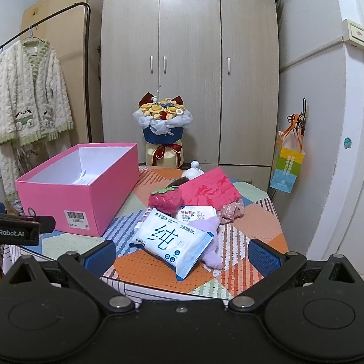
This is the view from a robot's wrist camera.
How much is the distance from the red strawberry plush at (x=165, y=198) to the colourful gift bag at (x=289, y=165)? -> 627 millimeters
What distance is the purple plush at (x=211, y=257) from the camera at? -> 301 millimeters
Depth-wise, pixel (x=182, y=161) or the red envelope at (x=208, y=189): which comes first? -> The red envelope at (x=208, y=189)
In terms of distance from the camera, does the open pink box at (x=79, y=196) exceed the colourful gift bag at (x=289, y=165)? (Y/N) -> N
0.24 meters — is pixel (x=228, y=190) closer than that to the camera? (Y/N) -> N
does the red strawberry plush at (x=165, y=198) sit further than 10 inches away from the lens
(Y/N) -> Y
